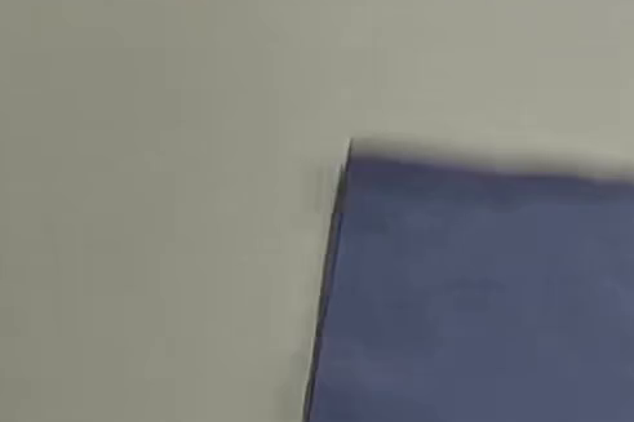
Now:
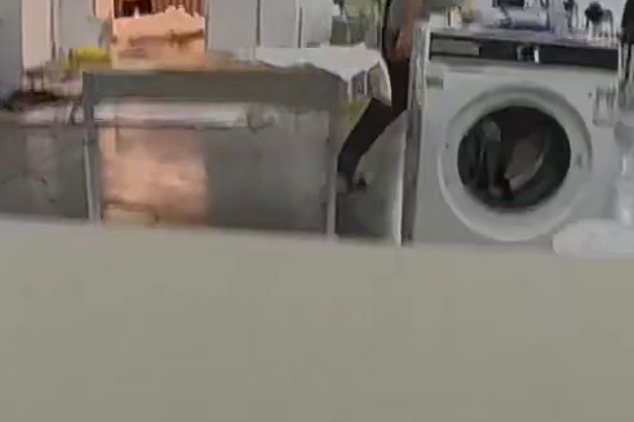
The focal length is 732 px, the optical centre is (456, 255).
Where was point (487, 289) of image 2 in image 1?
out of view
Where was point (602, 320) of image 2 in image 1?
[633, 28]
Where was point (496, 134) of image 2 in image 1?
out of view
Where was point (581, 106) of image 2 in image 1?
out of view
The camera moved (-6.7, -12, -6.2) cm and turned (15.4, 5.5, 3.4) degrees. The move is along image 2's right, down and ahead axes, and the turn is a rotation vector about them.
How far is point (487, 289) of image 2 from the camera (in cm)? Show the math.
In image 1: out of view, so can't triangulate
Depth by eye ≈ 90.8 cm
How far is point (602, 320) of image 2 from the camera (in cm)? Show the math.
In image 1: (633, 28)
Lens distortion: too large to triangulate
Depth by eye ≈ 84.5 cm
